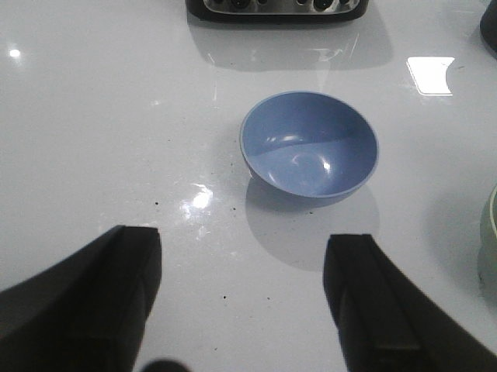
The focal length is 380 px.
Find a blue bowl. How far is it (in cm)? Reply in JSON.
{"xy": [306, 142], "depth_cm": 43.3}
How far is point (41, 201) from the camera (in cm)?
38.1
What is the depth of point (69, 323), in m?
0.076
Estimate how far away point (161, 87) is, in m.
0.483
